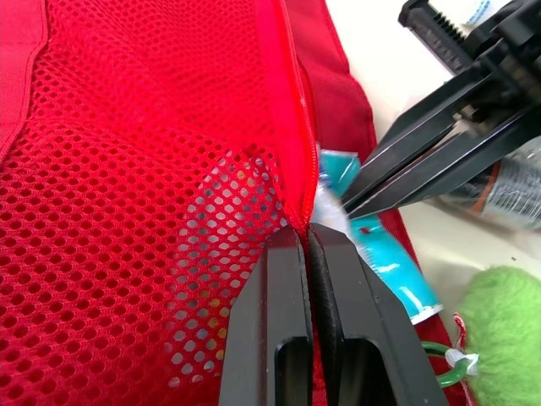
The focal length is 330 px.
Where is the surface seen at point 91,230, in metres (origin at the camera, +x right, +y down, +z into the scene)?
(-0.057, 0.008, 0.102)

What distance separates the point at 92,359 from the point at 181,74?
0.381ft

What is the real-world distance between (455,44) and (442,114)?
0.033 meters

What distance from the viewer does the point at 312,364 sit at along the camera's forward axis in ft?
0.199

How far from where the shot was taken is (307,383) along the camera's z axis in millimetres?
61

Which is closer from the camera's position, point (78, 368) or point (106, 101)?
point (78, 368)

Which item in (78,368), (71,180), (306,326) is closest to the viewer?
(306,326)

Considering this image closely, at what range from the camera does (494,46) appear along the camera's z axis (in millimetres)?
116

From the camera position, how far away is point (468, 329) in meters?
0.124

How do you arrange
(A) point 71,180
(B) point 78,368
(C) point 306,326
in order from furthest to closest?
(A) point 71,180
(B) point 78,368
(C) point 306,326

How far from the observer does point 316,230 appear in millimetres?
88

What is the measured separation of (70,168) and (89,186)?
0.42 inches

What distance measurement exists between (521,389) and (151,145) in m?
0.158

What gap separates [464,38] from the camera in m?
0.133

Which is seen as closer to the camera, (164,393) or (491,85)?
(164,393)

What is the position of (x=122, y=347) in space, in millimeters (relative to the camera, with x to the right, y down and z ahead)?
(-40, 38, 87)

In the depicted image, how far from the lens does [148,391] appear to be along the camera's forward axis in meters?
0.083

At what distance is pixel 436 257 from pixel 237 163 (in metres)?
0.092

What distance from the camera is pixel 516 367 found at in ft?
0.382

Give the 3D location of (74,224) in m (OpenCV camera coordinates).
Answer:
(-0.062, 0.006, 0.102)

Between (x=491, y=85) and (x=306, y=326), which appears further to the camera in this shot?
(x=491, y=85)

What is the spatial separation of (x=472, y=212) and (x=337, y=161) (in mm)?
73

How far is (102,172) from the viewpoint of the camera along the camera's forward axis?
0.114 m
